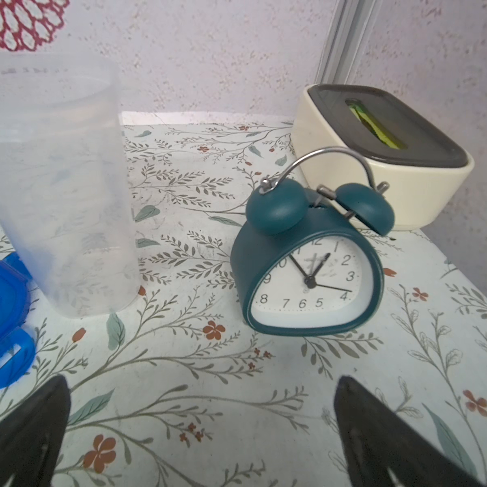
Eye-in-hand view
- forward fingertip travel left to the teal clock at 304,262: 76 mm
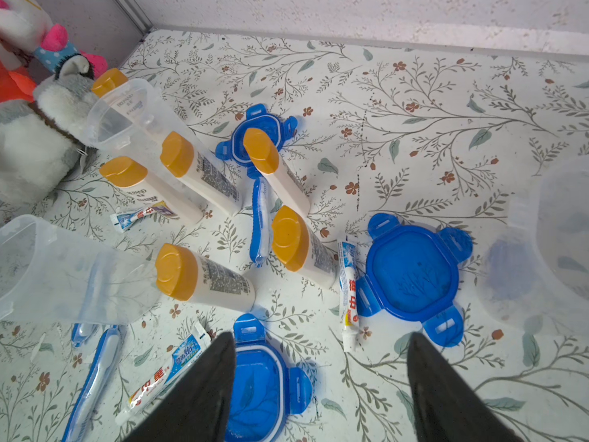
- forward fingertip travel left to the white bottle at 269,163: 156 mm
